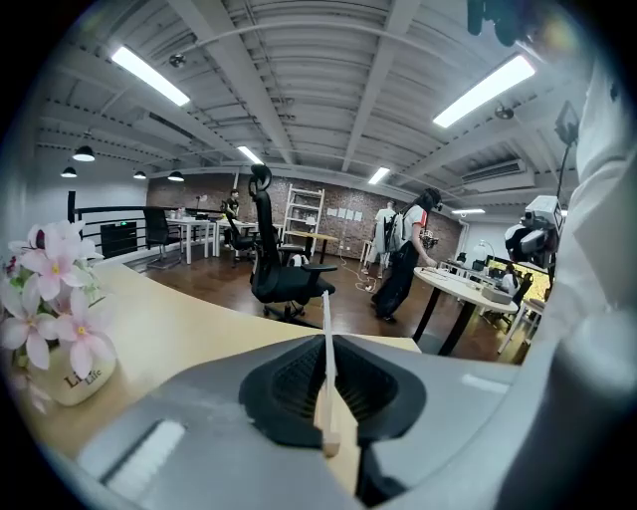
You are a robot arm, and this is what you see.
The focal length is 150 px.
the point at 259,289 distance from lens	879 mm
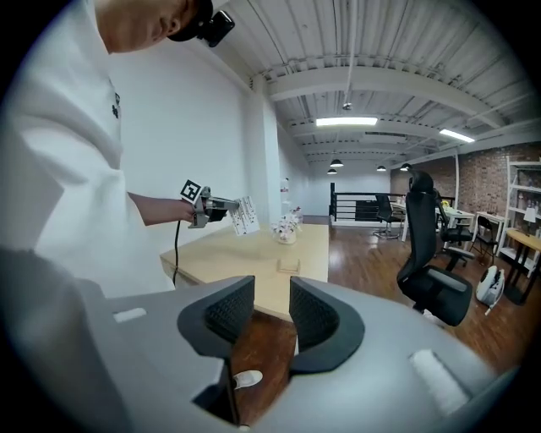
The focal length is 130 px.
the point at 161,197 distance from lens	681 mm
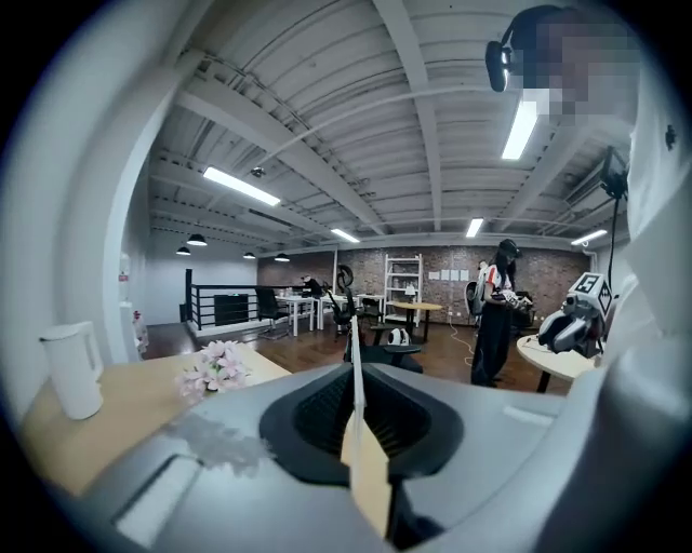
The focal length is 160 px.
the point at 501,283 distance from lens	1242 mm
